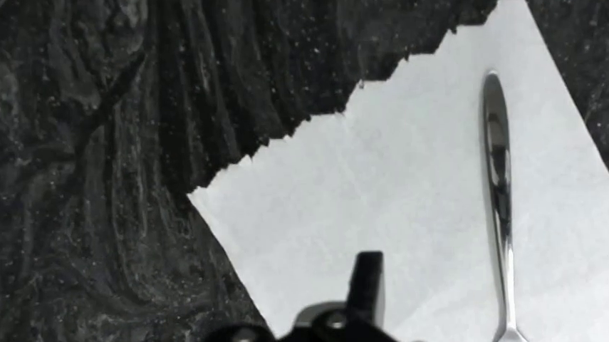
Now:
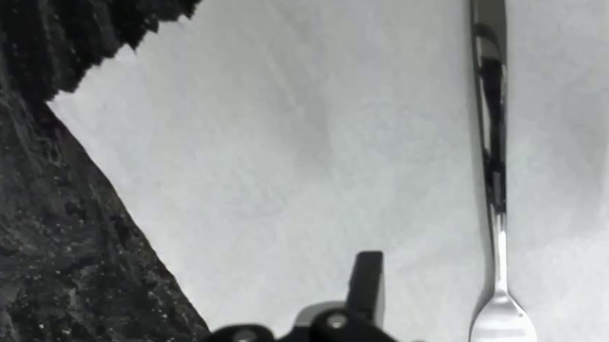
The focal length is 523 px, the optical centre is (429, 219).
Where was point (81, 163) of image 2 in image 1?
[205, 236]
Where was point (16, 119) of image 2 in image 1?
[162, 205]
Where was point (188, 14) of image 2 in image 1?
[290, 134]
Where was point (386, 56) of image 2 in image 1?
[425, 159]
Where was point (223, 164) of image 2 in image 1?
[307, 235]
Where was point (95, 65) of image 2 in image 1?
[223, 168]
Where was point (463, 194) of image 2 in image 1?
[481, 255]
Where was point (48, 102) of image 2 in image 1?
[188, 194]
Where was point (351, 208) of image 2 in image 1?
[399, 267]
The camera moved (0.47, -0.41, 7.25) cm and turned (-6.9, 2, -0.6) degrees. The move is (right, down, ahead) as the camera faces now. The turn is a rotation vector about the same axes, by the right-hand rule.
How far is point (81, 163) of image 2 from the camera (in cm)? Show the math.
Match in image 1: (205, 236)
Lens distortion: small
Without the rotation = (205, 236) rotated by (6.9, -2, 0.6) degrees = (182, 170)
Disparity in x = 182 - 81 = 101 px
Pixels from centre = 182 - 429 = -247 px
Depth = (focal length * move right - pixels from centre * move ahead) / disparity = (523 * 0.47 - (-247) * 7.25) / 101 = (245.81 - (-1790.75)) / 101 = 2036.56 / 101 = 20.2 cm
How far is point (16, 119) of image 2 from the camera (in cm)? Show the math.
Match in image 1: (162, 205)
Lens distortion: small
Without the rotation = (162, 205) rotated by (6.9, -2, 0.6) degrees = (136, 138)
Disparity in x = 136 - 16 = 120 px
Pixels from centre = 136 - 429 = -293 px
Depth = (focal length * move right - pixels from centre * move ahead) / disparity = (523 * 0.47 - (-293) * 7.25) / 120 = (245.81 - (-2124.25)) / 120 = 2370.06 / 120 = 19.8 cm
